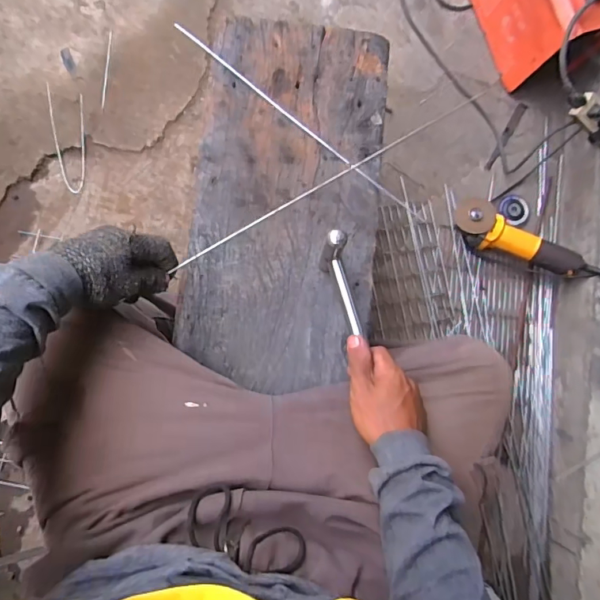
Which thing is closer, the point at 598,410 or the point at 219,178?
the point at 219,178

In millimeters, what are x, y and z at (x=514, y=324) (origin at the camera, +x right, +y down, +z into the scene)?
(476, 58, 1060)

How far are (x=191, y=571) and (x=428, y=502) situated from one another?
8.33 inches

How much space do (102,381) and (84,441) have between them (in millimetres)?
62

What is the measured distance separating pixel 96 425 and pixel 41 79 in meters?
0.944

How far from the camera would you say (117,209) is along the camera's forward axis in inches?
38.15

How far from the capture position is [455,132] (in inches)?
43.58

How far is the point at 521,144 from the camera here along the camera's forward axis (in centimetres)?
112.8

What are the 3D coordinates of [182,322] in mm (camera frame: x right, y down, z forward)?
(-153, 29, 550)

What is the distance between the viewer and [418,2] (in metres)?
1.152

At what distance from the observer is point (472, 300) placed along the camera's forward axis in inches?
41.52

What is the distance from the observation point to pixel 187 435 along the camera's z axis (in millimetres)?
451

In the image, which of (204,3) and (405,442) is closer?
(405,442)

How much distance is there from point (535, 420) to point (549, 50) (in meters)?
0.789

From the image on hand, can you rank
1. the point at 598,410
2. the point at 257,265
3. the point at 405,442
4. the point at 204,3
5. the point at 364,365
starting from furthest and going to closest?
1. the point at 204,3
2. the point at 598,410
3. the point at 257,265
4. the point at 364,365
5. the point at 405,442

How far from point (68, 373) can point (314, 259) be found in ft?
1.069

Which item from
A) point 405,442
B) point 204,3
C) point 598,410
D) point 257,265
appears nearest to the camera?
point 405,442

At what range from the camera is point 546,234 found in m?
1.129

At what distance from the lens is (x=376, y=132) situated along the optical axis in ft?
2.086

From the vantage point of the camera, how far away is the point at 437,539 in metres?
0.389

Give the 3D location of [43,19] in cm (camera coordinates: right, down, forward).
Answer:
(-61.6, -66.8, 101.2)

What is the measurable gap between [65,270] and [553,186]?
1133 millimetres

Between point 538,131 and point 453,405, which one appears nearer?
point 453,405
